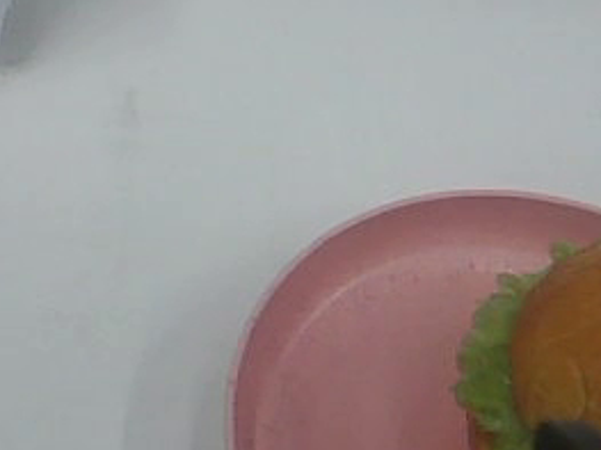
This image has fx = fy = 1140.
(1) Between the spot at (46,26) and the round pink plate at (350,421), how far is it (centimeters)? Answer in JSON.
Solution: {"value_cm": 25.2}
(2) Between the spot at (101,272) and the spot at (94,323), how far is it (centimeters)? Answer in JSON.
Solution: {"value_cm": 2.4}
(3) Between the spot at (218,69) and the spot at (106,380), how far is it (centimeters)? Answer in JSON.
Solution: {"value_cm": 17.6}
